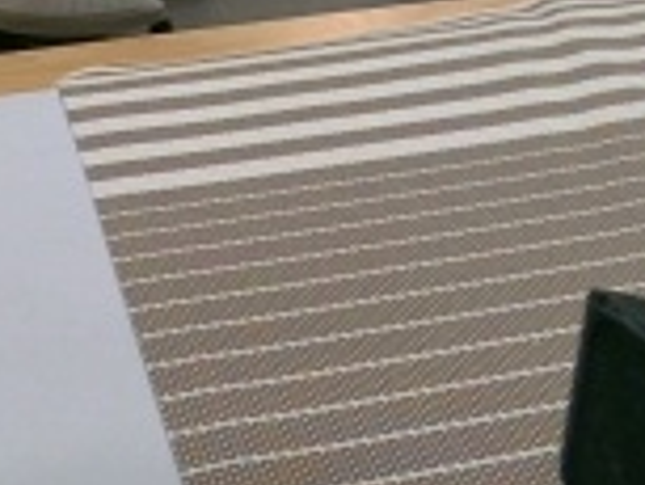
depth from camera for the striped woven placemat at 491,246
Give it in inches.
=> I'd estimate 11.7 inches.
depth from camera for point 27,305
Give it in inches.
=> I'd estimate 10.2 inches.
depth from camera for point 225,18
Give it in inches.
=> I'd estimate 80.3 inches.
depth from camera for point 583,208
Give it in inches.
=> I'd estimate 12.6 inches.
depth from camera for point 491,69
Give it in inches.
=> I'd estimate 16.0 inches.
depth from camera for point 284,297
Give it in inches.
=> I'd estimate 10.7 inches.
